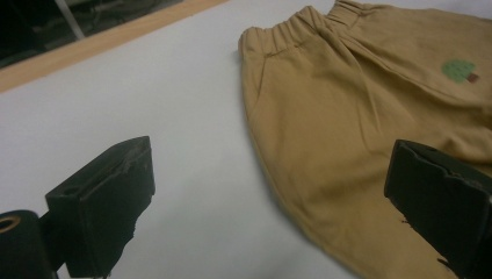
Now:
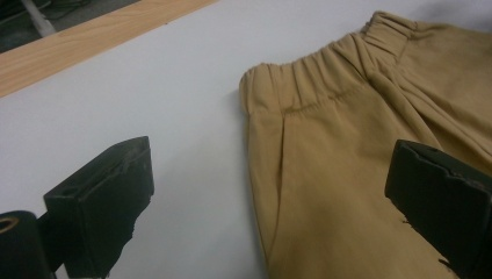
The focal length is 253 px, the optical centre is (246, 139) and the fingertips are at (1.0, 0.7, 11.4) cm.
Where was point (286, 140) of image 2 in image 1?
[265, 69]
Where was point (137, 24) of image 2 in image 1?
[171, 19]
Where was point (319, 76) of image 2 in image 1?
[288, 33]
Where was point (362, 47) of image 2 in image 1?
[314, 12]
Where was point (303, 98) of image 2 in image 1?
[278, 47]
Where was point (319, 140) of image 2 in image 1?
[287, 69]
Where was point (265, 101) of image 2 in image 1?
[253, 47]
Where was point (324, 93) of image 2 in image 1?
[291, 43]
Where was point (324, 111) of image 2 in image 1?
[291, 53]
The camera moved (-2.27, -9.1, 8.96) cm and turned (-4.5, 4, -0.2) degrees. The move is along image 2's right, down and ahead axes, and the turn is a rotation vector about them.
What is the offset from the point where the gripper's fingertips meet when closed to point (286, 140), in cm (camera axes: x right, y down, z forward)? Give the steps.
In image 1: (265, 69)
Lens distortion: small
Without the rotation = (265, 69) rotated by (4.5, -4, 0.2) degrees = (248, 47)
Shift in y = 47 − 140 = -93 px
Pixels from centre = 47 − 139 = -92 px
Depth = (focal length × move down − pixels from centre × move ahead) ÷ shift = (253 × (-9.1) − (-92) × 8.96) ÷ (-93) = (-2302.3 − (-824.32)) ÷ (-93) = -1477.98 ÷ (-93) = 15.9 cm
Right of the camera = (x − centre x) × depth ÷ focal length = (286 − 246) × 15.9 ÷ 253 = 2.5 cm
Down from the camera = (y − centre y) × depth ÷ focal length = (140 − 139) × 15.9 ÷ 253 = 0.1 cm
From the fingertips = (right, down, depth) − fingertips = (2.5, 0.1, 15.9) − (1.0, 0.7, 11.4) = (1.5, -0.6, 4.5) cm
Is that point where the fingertips would close? no
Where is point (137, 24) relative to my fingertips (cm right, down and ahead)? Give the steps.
In image 1: (171, 19)
Lens distortion: small
Without the rotation = (171, 19) rotated by (4.5, -4, 0.2) degrees = (148, -10)
Shift in y = -10 − 24 = -34 px
Pixels from centre = -10 − 139 = -149 px
Depth = (focal length × move down − pixels from centre × move ahead) ÷ shift = (253 × (-9.1) − (-149) × 8.96) ÷ (-34) = (-2302.3 − (-1335.04)) ÷ (-34) = -967.26 ÷ (-34) = 28.4 cm
Right of the camera = (x − centre x) × depth ÷ focal length = (137 − 246) × 28.4 ÷ 253 = -12.2 cm
Down from the camera = (y − centre y) × depth ÷ focal length = (24 − 139) × 28.4 ÷ 253 = -12.9 cm
From the fingertips = (right, down, depth) − fingertips = (-12.2, -12.9, 28.4) − (1.0, 0.7, 11.4) = (-13.2, -13.6, 17.0) cm
Is that point where the fingertips would close? no
